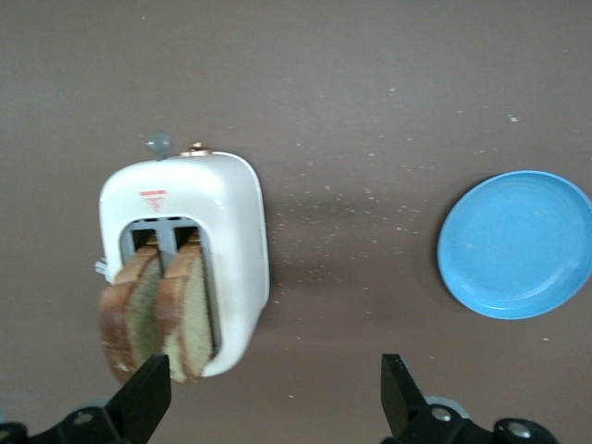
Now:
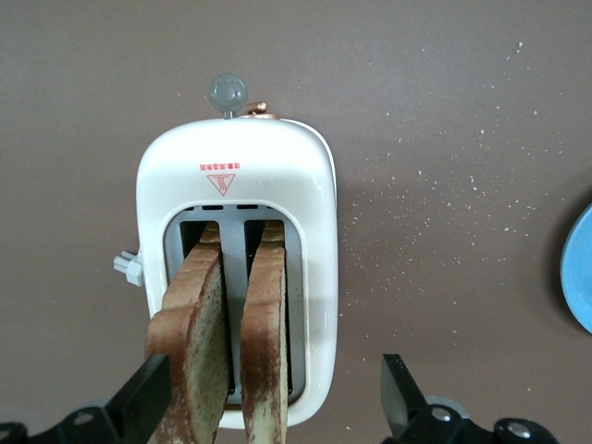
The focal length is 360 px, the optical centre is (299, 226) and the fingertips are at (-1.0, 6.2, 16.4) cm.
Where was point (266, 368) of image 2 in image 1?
[170, 314]
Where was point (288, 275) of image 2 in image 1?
[205, 264]
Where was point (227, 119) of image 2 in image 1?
[159, 161]
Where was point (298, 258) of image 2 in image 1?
[209, 252]
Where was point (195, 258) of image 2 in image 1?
[139, 254]
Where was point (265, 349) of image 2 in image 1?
[170, 302]
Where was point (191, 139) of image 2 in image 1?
[134, 175]
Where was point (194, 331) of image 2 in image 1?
[132, 297]
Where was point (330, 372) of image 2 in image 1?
[245, 336]
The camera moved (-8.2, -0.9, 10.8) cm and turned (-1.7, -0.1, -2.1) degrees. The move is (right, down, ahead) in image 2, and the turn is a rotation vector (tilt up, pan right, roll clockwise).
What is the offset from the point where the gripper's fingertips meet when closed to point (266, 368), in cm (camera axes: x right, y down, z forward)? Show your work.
In image 1: (170, 314)
Lens distortion: small
With the camera's turn undone = (170, 314) rotated by (1.7, 0.1, 2.1) degrees = (169, 298)
Parallax in x = 169 − 266 = -97 px
Pixels from centre = 169 − 299 = -130 px
Depth = (focal length × move right − pixels from centre × move ahead) ÷ parallax = (360 × (-8.2) − (-130) × 10.8) ÷ (-97) = (-2952 − (-1404)) ÷ (-97) = -1548 ÷ (-97) = 16.0 cm
Right of the camera = (x − centre x) × depth ÷ focal length = (266 − 299) × 16.0 ÷ 360 = -1.5 cm
Down from the camera = (y − centre y) × depth ÷ focal length = (368 − 226) × 16.0 ÷ 360 = 6.3 cm
From the fingertips = (right, down, depth) − fingertips = (-1.5, 6.3, 16.0) − (-1.0, 6.2, 16.4) = (-0.5, 0.1, -0.4) cm
Between the fingers? yes
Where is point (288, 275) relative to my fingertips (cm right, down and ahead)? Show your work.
In image 1: (205, 264)
Lens distortion: small
With the camera's turn undone = (205, 264) rotated by (1.7, 0.1, 2.1) degrees = (205, 250)
Parallax in x = 205 − 288 = -83 px
Pixels from centre = 205 − 299 = -94 px
Depth = (focal length × move right − pixels from centre × move ahead) ÷ parallax = (360 × (-8.2) − (-94) × 10.8) ÷ (-83) = (-2952 − (-1015.2)) ÷ (-83) = -1936.8 ÷ (-83) = 23.3 cm
Right of the camera = (x − centre x) × depth ÷ focal length = (288 − 299) × 23.3 ÷ 360 = -0.7 cm
Down from the camera = (y − centre y) × depth ÷ focal length = (275 − 226) × 23.3 ÷ 360 = 3.2 cm
From the fingertips = (right, down, depth) − fingertips = (-0.7, 3.2, 23.3) − (-1.0, 6.2, 16.4) = (0.3, -3.0, 6.9) cm
Between the fingers? no
